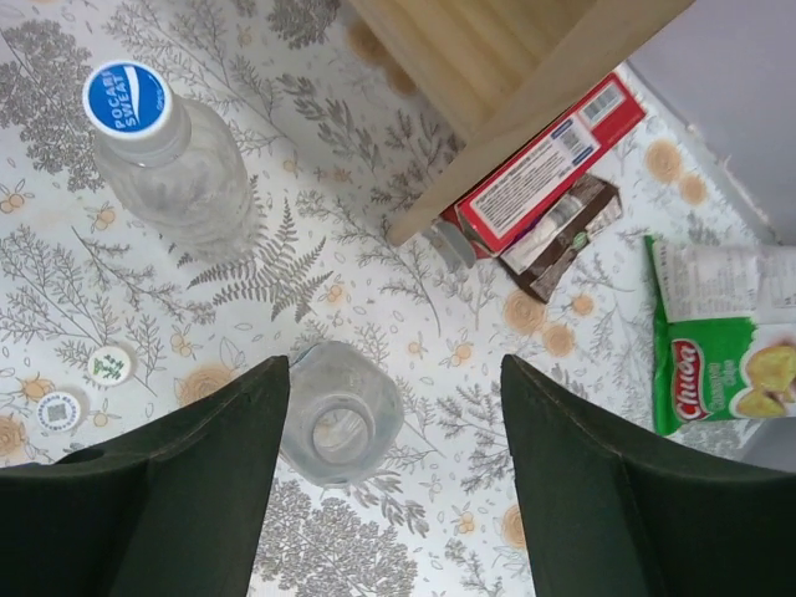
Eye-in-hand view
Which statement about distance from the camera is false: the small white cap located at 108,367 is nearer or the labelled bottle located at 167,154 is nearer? the small white cap is nearer
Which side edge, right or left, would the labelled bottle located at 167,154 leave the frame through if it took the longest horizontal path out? right
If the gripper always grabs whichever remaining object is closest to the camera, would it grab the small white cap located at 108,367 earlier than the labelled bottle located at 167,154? no
